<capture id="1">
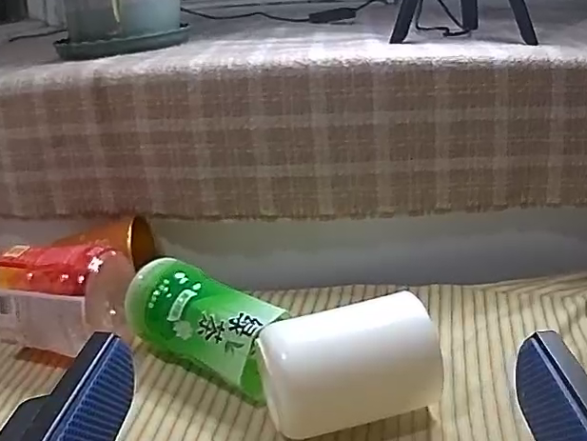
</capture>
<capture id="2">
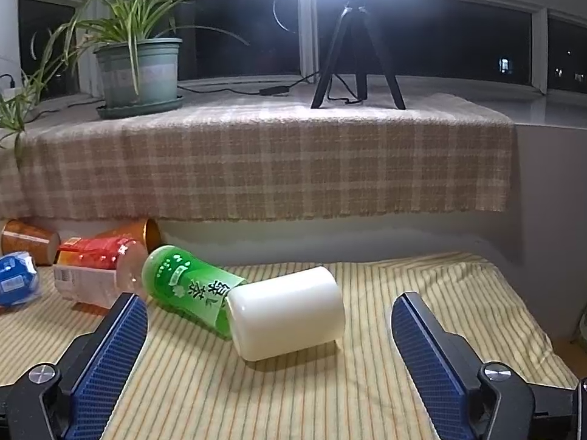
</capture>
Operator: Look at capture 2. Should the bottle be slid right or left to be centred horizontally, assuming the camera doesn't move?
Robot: right
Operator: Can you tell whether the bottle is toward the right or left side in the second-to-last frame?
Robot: left
